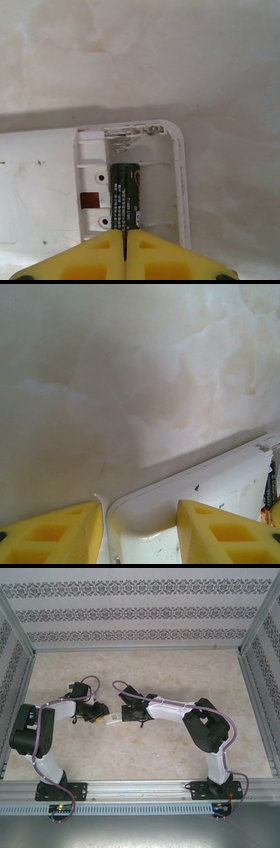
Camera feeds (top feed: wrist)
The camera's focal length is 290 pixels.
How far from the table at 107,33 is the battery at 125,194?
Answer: Roughly 6.5 cm.
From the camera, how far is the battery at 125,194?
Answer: Roughly 10.1 cm.
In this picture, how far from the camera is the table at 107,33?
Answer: Roughly 11.5 cm.
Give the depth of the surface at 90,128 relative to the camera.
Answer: Roughly 11.5 cm.
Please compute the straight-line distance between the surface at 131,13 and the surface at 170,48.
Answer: Roughly 2.1 cm.
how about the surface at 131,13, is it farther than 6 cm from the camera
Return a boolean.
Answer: True
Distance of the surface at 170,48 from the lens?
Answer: Roughly 11.0 cm.
